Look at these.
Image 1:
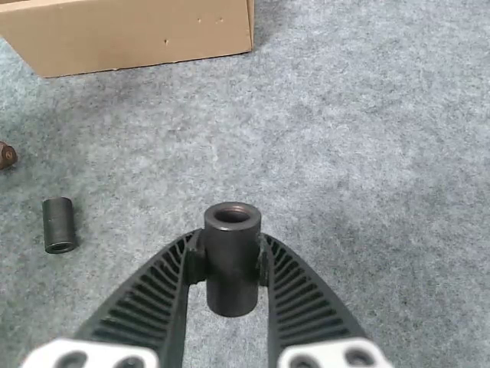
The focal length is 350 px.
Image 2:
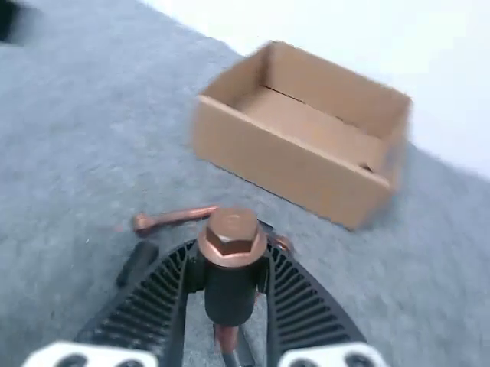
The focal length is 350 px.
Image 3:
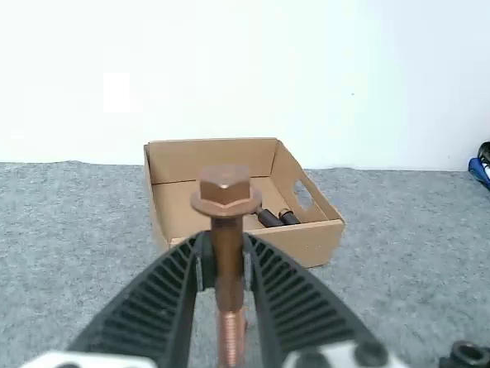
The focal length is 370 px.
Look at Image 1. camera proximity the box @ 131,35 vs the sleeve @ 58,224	The sleeve.
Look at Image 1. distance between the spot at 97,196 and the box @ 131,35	12.3 centimetres.
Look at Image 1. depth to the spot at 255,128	25.9 centimetres.
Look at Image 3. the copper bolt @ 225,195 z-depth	11.4 centimetres.
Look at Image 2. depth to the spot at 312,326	8.7 centimetres.
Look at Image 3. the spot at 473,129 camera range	66.2 centimetres.
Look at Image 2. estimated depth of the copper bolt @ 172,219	28.3 centimetres.
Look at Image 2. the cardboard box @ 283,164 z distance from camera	31.1 centimetres.
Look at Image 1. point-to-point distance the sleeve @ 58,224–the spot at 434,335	23.4 centimetres.
